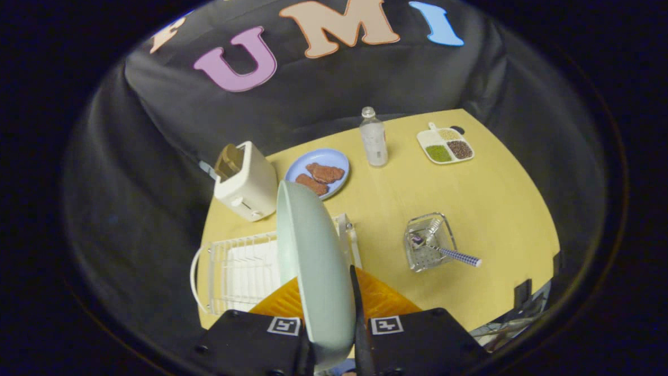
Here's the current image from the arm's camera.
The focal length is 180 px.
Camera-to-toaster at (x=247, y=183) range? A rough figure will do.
41 centimetres or so.
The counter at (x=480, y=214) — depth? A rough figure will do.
Roughly 33 centimetres from the viewpoint.
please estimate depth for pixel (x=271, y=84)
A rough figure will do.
Somewhere near 58 centimetres.
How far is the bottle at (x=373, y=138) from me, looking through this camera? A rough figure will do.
It's about 42 centimetres away.
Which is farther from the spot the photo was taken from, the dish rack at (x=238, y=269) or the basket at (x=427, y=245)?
The farther one is the dish rack.
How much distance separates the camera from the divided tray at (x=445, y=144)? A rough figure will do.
46 centimetres.
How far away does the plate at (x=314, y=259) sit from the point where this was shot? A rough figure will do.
8 centimetres or so.
